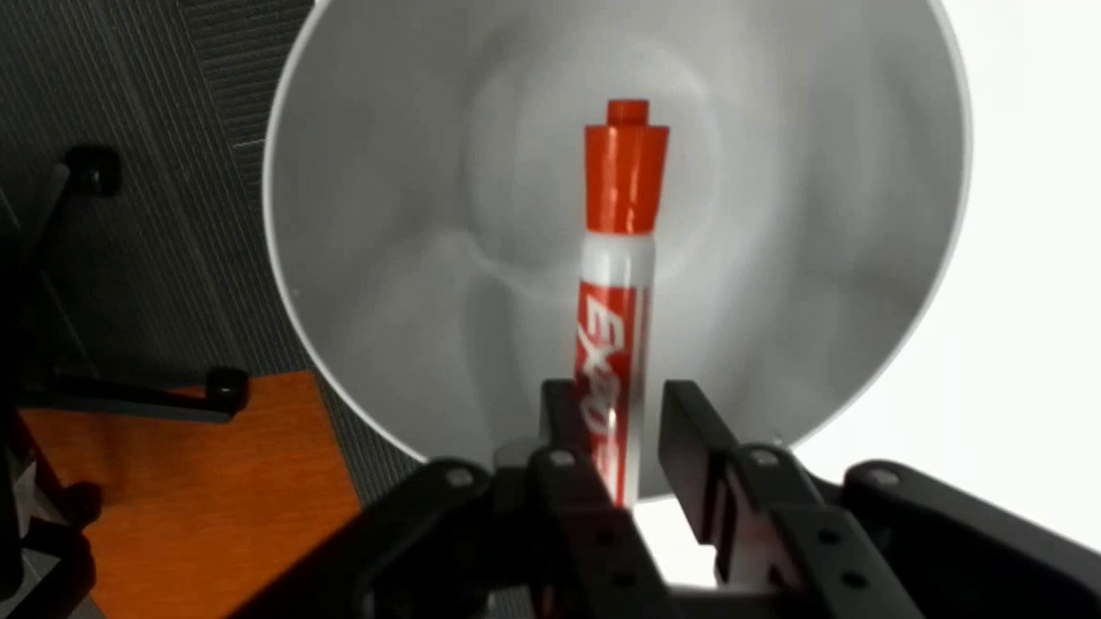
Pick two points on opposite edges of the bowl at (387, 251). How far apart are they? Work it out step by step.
Real size ≈ 17.5 cm
Edges: (269, 249), (952, 249)
Size in pixels = 952 − 269 = 683 px
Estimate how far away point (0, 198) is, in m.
1.015
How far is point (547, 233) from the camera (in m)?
0.249
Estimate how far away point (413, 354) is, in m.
0.233
